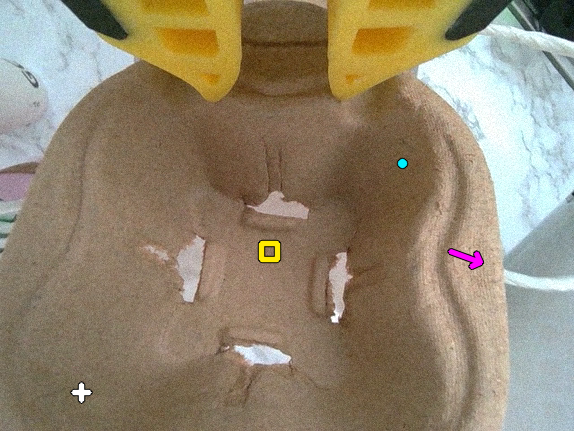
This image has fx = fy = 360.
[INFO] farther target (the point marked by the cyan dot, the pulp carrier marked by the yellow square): pulp carrier marked by the yellow square
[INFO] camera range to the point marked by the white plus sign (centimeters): 7
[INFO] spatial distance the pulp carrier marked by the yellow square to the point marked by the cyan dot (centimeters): 5
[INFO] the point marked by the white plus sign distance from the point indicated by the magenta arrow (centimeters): 9
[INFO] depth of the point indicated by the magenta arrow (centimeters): 7
